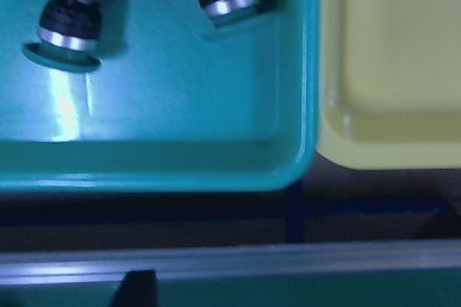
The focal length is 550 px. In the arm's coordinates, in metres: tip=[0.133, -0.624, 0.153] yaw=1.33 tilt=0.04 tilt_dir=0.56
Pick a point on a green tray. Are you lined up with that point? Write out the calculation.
Green tray: at (192, 106)
Going straight down, the gripper lands at: (297, 156)
Offset right in the picture ≈ -0.057 m
Offset up in the picture ≈ 0.024 m
Picture right, in the arm's axes = (cos(yaw), sin(yaw)) = (cos(1.33), sin(1.33)) = (0.238, 0.971)
Picture up, in the arm's axes = (-sin(yaw), cos(yaw)) = (-0.971, 0.238)
Move = offset right × picture right + offset up × picture up = -0.057 × (0.238, 0.971) + 0.024 × (-0.971, 0.238) = (-0.037, -0.050) m
New position = tip + move = (0.133, -0.624) + (-0.037, -0.050) = (0.096, -0.674) m
Distance to move = √((-0.037)² + (-0.050)²) = 0.062 m
Lined up (within 0.02 m)? 0.062 ≥ 0.02, so no
